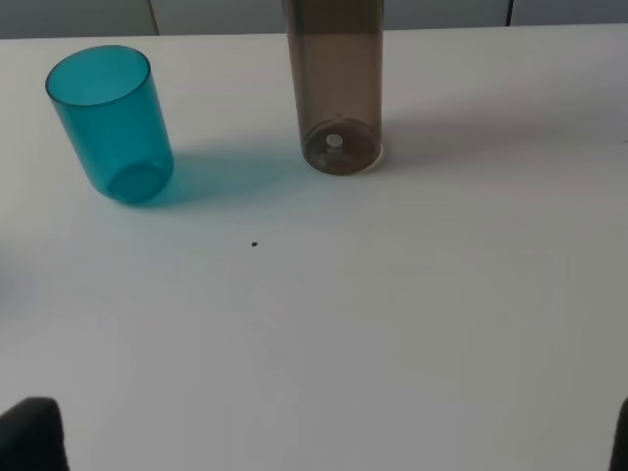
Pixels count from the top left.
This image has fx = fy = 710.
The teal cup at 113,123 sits 18.3 inches from the camera.
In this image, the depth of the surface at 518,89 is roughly 23.3 inches.
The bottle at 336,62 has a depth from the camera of 18.2 inches.
